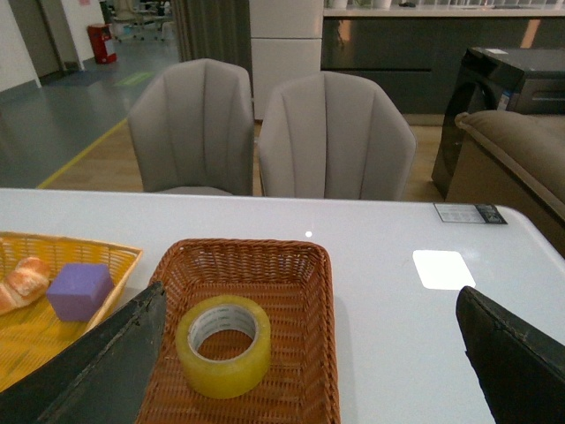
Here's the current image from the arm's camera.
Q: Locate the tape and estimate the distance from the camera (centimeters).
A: [223, 346], 46.5 cm
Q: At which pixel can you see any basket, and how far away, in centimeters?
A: [300, 291], 54.8 cm
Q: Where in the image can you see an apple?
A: No apple in view
